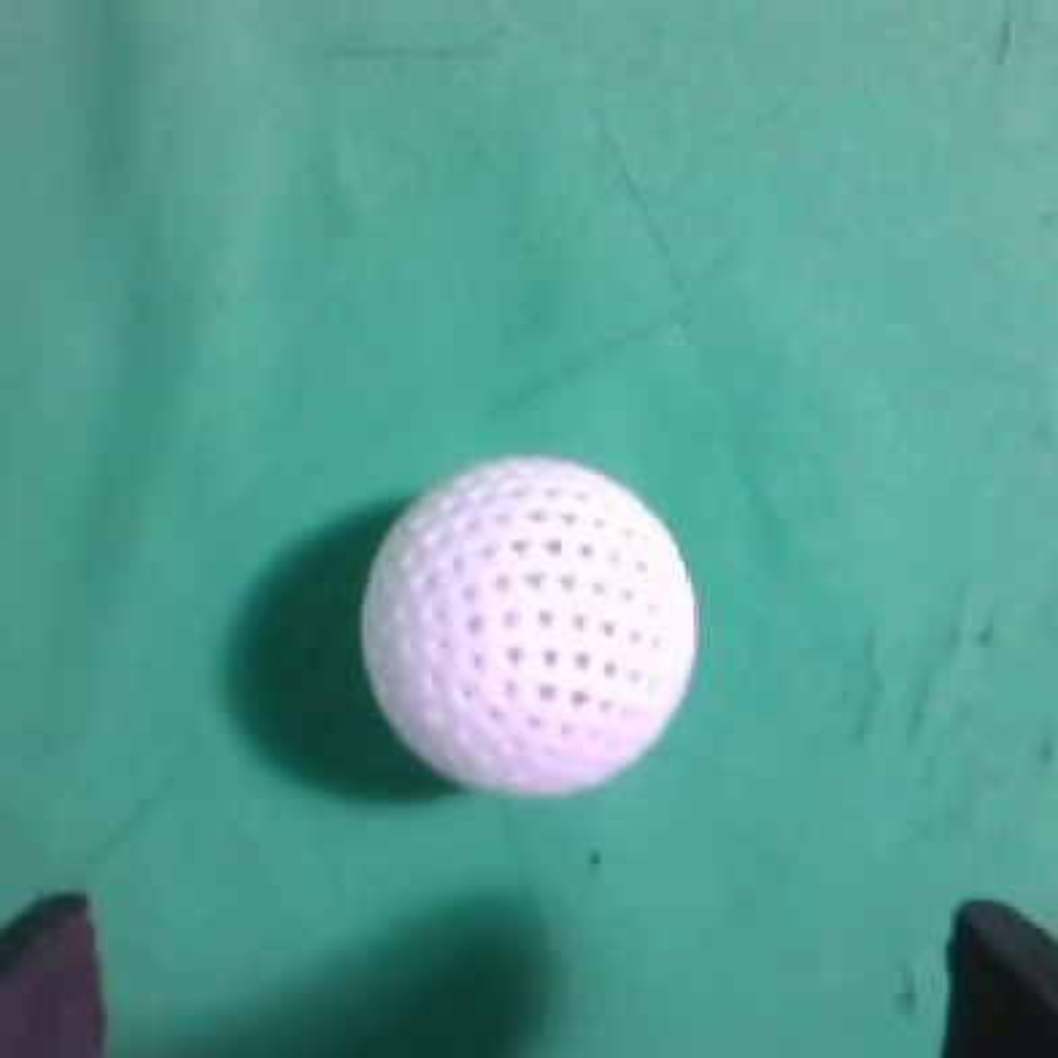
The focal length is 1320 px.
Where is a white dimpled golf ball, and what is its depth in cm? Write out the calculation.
Location: (527, 608)
Edges: (410, 509), (649, 747)
Apparent size = √((649 - 410)² + (747 - 509)²) = 337 px
True size ≈ 3.9 cm
Distance = focal length × true size / apparent size = 1320 × 3.9 / 337 = 15.3 cm
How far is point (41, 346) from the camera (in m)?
0.186
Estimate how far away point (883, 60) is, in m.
0.176
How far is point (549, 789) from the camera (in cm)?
15.4
